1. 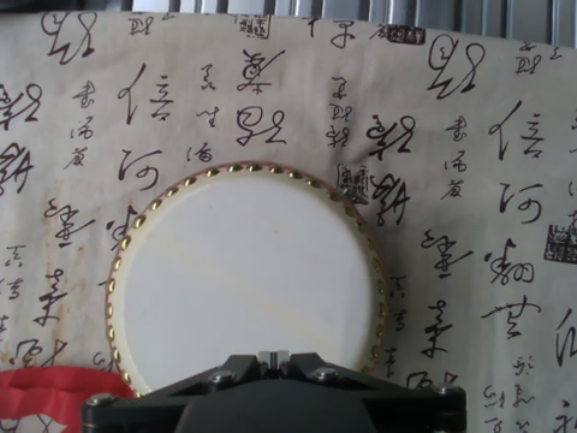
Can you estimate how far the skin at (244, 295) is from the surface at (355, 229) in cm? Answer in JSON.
{"result_cm": 7.3}
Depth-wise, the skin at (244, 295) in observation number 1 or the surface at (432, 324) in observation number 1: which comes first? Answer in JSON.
{"result": "skin at (244, 295) in observation number 1"}
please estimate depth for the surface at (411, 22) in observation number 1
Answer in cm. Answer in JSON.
{"result_cm": 44.7}
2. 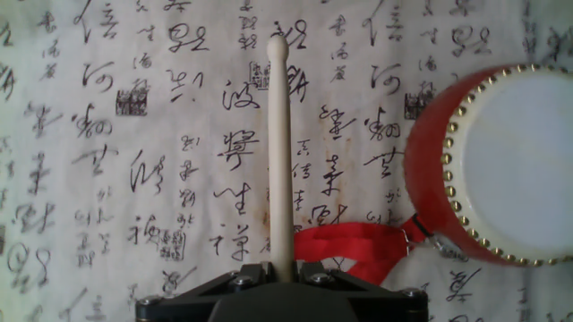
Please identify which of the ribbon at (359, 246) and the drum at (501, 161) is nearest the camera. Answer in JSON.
{"result": "drum"}
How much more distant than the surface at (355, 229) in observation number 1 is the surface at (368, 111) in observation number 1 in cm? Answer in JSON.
{"result_cm": 11.0}
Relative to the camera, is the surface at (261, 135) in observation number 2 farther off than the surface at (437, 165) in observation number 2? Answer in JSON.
{"result": true}
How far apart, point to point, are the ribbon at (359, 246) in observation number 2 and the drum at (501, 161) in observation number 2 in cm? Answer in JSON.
{"result_cm": 15.8}
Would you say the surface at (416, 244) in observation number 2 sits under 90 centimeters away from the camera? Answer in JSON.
{"result": true}
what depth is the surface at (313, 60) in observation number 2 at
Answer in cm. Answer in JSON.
{"result_cm": 43.8}
